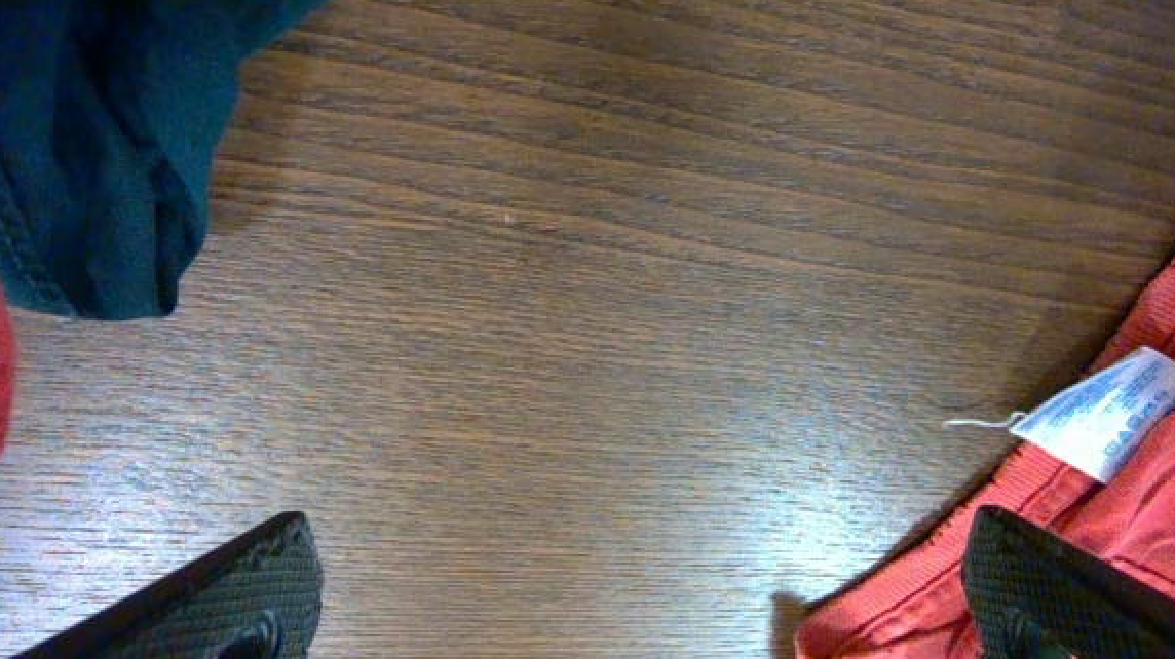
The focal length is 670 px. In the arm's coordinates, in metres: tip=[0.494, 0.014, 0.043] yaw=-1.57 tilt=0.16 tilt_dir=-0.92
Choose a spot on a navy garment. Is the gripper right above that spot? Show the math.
Navy garment: at (132, 19)
Where the gripper would land: (613, 386)
Gap right in the picture: about -0.064 m
Gap up in the picture: about 0.070 m
Picture right, in the arm's axes = (cos(yaw), sin(yaw)) = (cos(-1.57), sin(-1.57)) = (0.001, -1.000)
Picture up, in the arm's axes = (-sin(yaw), cos(yaw)) = (1.000, 0.001)
Move = gap right * picture right + gap up * picture up = -0.064 * (0.001, -1.000) + 0.070 * (1.000, 0.001) = (0.070, 0.064) m
Target = tip + move = (0.494, 0.014) + (0.070, 0.064) = (0.564, 0.078) m
Distance to move = sqrt(0.070^2 + 0.064^2) = 0.095 m
Lined up (within 0.02 m)? 0.095 >= 0.02, so no
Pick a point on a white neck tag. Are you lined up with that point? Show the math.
White neck tag: at (1089, 423)
Where the gripper would land: (613, 386)
Gap right in the picture: about 0.112 m
Gap up in the picture: about -0.014 m
Picture right, in the arm's axes = (cos(yaw), sin(yaw)) = (cos(-1.57), sin(-1.57)) = (0.001, -1.000)
Picture up, in the arm's axes = (-sin(yaw), cos(yaw)) = (1.000, 0.001)
Move = gap right * picture right + gap up * picture up = 0.112 * (0.001, -1.000) + (-0.014) * (1.000, 0.001) = (-0.014, -0.112) m
Target = tip + move = (0.494, 0.014) + (-0.014, -0.112) = (0.480, -0.098) m
Distance to move = sqrt((-0.014)^2 + (-0.112)^2) = 0.113 m
Lined up (within 0.02 m)? 0.113 >= 0.02, so no
